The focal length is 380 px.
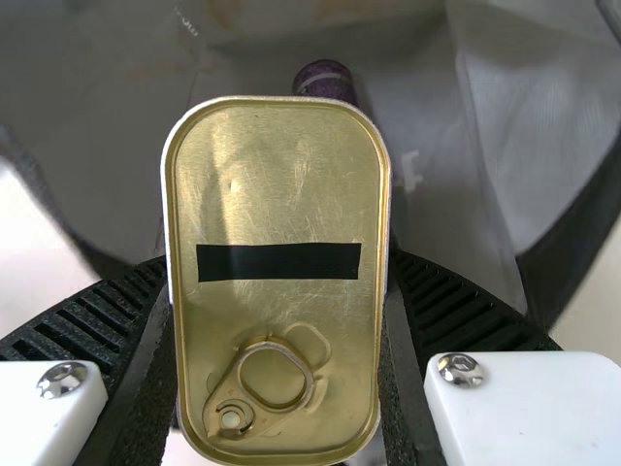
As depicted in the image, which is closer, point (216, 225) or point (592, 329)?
point (216, 225)

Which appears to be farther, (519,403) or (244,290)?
(244,290)

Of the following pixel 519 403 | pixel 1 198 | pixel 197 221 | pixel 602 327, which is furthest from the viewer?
pixel 1 198

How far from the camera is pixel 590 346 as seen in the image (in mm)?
231

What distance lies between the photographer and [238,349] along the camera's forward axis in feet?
0.311

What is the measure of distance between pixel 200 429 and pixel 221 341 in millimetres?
24

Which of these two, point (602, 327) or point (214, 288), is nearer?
point (214, 288)

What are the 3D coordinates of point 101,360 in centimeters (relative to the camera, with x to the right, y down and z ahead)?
(-4.1, 2.5, 7.4)

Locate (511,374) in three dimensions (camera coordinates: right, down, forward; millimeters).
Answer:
(33, 23, 62)

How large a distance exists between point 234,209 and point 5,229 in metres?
0.391

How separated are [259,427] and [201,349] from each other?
0.083ft

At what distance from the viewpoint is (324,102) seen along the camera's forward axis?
3.51 inches

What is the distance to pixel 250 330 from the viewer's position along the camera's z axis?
9.4 centimetres

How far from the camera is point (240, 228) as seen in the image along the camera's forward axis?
92 mm

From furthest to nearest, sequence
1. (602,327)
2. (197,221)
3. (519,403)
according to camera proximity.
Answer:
(602,327)
(197,221)
(519,403)

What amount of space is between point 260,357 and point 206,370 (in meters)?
0.014

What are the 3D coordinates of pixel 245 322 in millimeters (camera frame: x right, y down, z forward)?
(-16, 22, 94)

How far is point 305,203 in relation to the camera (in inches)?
3.63

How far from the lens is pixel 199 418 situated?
0.314ft

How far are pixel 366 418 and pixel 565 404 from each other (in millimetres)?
53

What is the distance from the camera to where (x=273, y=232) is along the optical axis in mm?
92

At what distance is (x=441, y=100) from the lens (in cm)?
34.7
